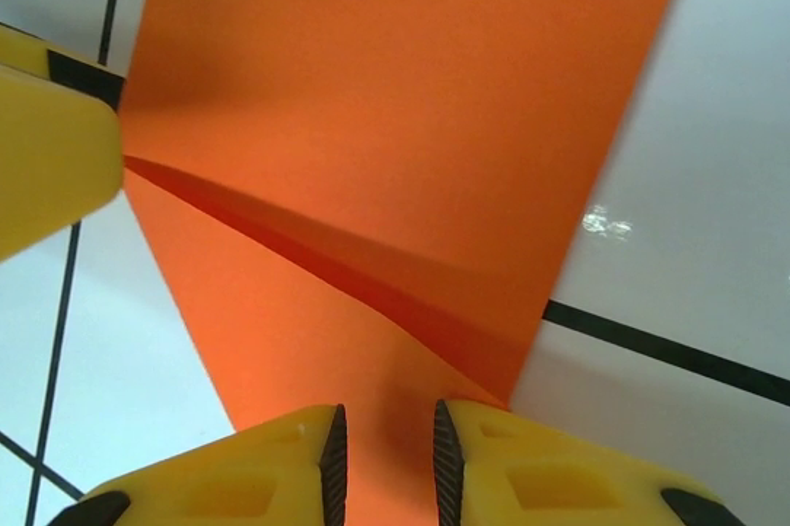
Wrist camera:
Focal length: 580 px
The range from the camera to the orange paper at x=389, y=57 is 11.8cm.
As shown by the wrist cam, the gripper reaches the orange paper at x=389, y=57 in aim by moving up.
